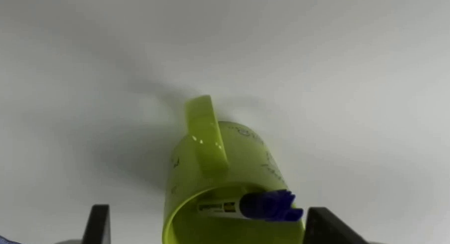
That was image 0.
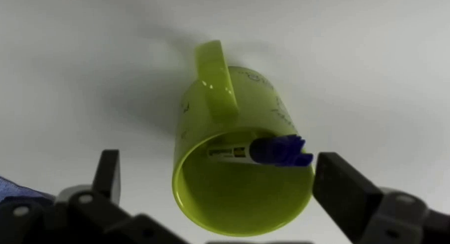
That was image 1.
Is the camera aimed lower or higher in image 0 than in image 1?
Higher.

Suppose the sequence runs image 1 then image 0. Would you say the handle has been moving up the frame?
No.

